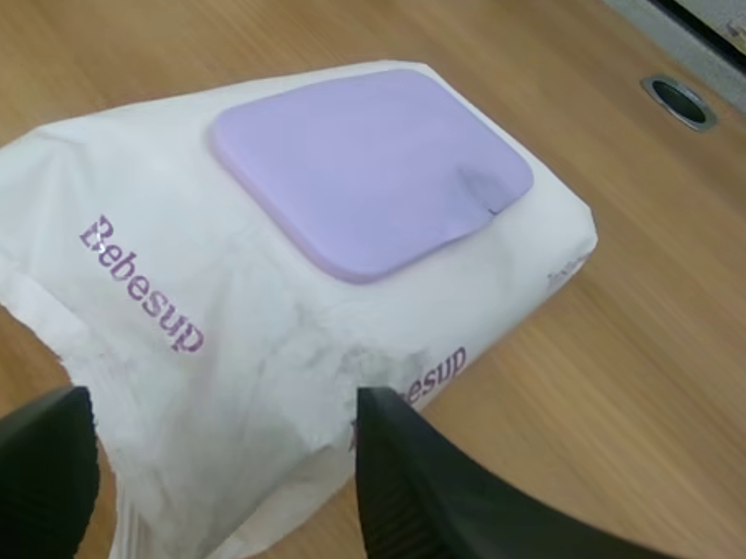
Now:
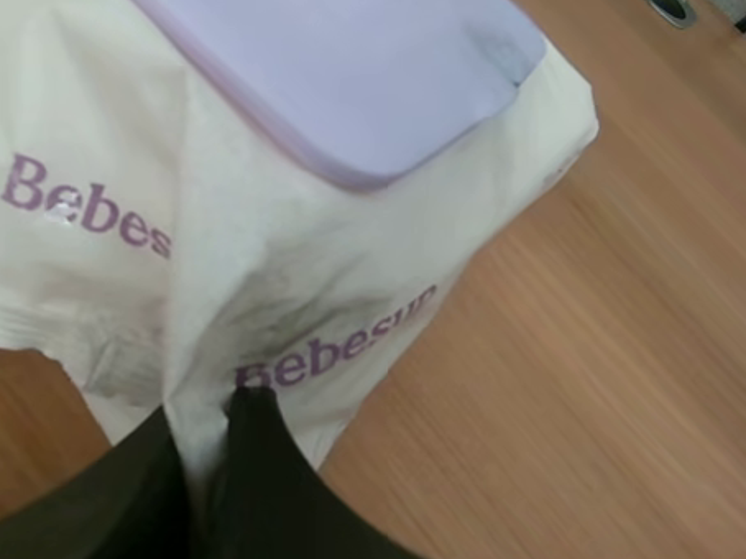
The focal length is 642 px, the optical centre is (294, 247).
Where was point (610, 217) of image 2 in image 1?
[623, 305]
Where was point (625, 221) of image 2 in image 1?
[638, 308]
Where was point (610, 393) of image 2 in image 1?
[619, 462]
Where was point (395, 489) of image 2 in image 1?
hidden
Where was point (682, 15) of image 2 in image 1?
[702, 119]
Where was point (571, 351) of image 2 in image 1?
[581, 422]
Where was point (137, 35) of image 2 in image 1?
[215, 175]
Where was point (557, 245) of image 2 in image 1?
[570, 330]
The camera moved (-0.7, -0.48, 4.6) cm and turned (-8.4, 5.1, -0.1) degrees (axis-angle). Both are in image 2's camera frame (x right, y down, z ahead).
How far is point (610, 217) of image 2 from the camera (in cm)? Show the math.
Match in image 1: (623, 305)
Lens distortion: small
Without the rotation = (623, 305) rotated by (8.4, -5.1, 0.1) degrees = (553, 211)
Disparity in x = 553 − 610 = -57 px
Pixels from centre = 553 − 294 = 259 px
Depth = (focal length × move right − pixels from centre × move ahead) / disparity = (642 × (-0.7) − 259 × 4.6) / (-57) = (-449.4 − 1191.4) / (-57) = -1640.8 / (-57) = 28.8 cm
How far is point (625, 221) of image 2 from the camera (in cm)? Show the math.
Match in image 1: (638, 308)
Lens distortion: small
Without the rotation = (638, 308) rotated by (8.4, -5.1, 0.1) degrees = (567, 214)
Disparity in x = 567 − 625 = -58 px
Pixels from centre = 567 − 294 = 273 px
Depth = (focal length × move right − pixels from centre × move ahead) / disparity = (642 × (-0.7) − 273 × 4.6) / (-58) = (-449.4 − 1255.8) / (-58) = -1705.2 / (-58) = 29.4 cm
